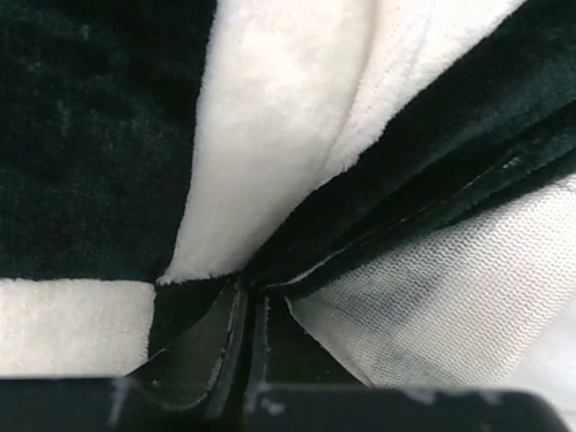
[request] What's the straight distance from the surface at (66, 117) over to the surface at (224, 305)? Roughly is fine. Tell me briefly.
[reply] Around 5 cm.
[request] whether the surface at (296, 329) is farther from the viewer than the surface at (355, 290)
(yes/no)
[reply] No
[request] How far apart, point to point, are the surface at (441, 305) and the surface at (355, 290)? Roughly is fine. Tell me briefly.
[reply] It's about 2 cm.
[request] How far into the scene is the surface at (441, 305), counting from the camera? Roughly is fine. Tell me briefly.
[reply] That's 12 cm.
